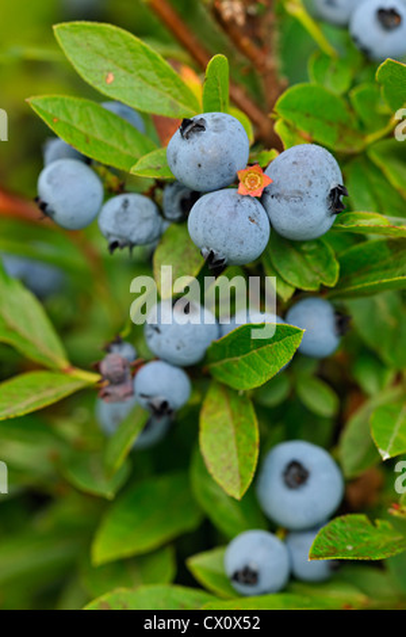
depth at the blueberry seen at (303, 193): 0.093 m
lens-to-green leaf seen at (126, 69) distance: 0.106 m
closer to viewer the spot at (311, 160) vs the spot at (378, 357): the spot at (311, 160)
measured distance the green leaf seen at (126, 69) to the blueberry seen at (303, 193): 0.025 m
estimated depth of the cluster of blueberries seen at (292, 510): 0.112 m
